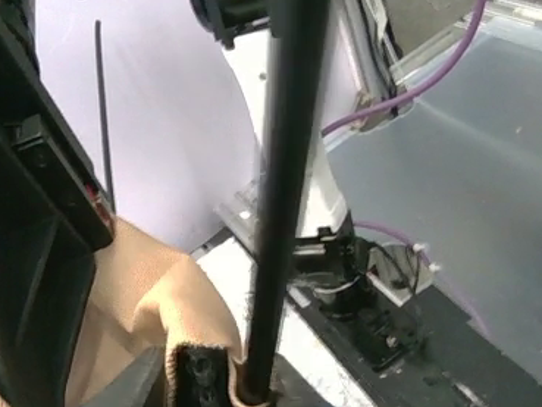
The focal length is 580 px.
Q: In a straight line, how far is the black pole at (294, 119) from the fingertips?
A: It measures 0.079 m.
